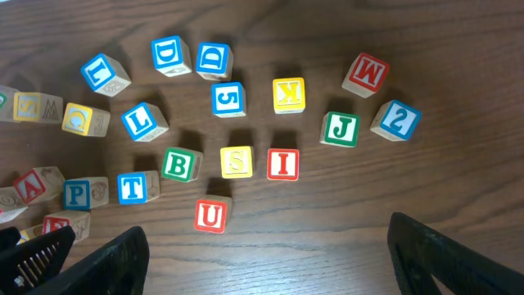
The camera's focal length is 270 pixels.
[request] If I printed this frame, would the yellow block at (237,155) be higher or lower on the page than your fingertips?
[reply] higher
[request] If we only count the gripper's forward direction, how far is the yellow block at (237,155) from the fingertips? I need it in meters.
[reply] 0.161
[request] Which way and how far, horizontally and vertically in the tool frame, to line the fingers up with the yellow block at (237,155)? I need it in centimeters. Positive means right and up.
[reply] (-2.2, -4.5)
